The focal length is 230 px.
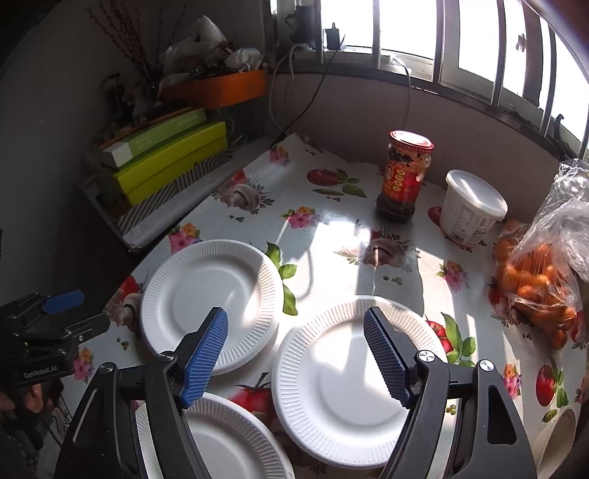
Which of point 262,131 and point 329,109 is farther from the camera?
point 262,131

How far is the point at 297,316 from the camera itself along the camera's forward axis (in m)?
0.24

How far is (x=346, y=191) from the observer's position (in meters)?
0.40

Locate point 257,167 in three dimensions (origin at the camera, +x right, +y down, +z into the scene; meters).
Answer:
(-0.069, -0.154, 0.401)

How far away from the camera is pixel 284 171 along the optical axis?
1.422 ft

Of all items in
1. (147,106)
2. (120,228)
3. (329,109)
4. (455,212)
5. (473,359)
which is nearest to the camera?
(473,359)

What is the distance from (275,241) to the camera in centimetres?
31.3

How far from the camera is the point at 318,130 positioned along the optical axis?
20.21 inches

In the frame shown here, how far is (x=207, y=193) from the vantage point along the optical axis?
0.44 metres

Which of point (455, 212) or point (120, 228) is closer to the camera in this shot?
point (455, 212)

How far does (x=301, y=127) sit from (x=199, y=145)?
0.27 meters

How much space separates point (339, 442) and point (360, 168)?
483 mm

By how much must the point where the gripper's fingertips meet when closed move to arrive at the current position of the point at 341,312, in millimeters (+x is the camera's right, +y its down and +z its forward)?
(47, 28, 94)

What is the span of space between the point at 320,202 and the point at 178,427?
365 mm

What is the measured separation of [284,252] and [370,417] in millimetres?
223

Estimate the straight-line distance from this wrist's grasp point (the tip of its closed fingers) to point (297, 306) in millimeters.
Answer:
119

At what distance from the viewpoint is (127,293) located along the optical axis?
0.25 m

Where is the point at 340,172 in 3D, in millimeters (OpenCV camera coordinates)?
(96, -161, 446)

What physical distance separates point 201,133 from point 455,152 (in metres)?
0.56

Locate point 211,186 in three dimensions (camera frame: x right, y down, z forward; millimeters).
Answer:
(-175, -133, 443)

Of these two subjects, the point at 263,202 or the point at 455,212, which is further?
the point at 263,202

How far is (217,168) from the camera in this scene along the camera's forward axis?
495 millimetres

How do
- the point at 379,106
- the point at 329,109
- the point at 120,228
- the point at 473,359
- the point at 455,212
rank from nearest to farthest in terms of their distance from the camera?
the point at 473,359
the point at 455,212
the point at 120,228
the point at 379,106
the point at 329,109

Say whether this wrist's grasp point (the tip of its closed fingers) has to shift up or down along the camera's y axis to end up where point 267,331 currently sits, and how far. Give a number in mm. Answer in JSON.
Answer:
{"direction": "down", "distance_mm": 43}

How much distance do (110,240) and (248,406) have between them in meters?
1.08

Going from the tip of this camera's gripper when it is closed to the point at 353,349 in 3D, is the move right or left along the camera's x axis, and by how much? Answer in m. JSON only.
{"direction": "right", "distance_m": 0.059}

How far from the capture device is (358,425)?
0.15 meters
